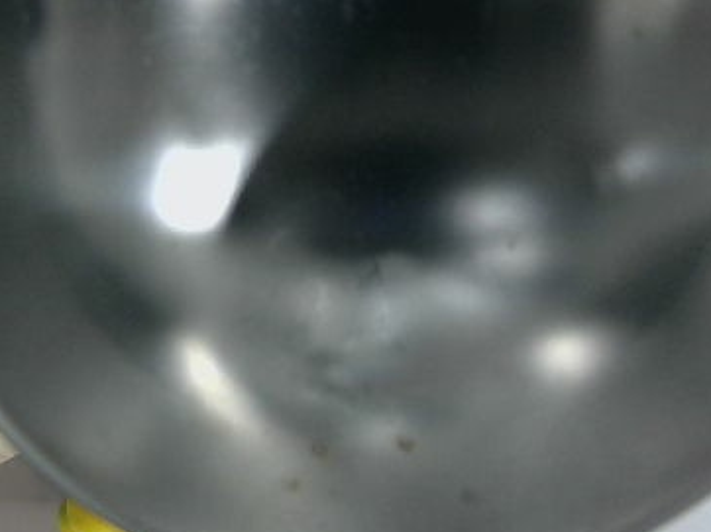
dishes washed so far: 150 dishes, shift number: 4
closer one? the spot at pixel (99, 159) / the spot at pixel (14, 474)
The spot at pixel (99, 159)
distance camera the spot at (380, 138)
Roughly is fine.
0.12 meters
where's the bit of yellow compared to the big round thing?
the yellow thing is just outside the rim of the big round thing, at its lower left.
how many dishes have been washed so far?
150 dishes
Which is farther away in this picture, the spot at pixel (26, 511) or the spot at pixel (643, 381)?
The spot at pixel (26, 511)
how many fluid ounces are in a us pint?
16 fluid ounces
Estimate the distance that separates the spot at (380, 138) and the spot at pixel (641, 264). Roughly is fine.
0.04 meters
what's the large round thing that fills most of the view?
a metal bowl or pan
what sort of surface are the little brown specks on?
they're on a smooth, shiny, curved grey surface that reflects the lights.
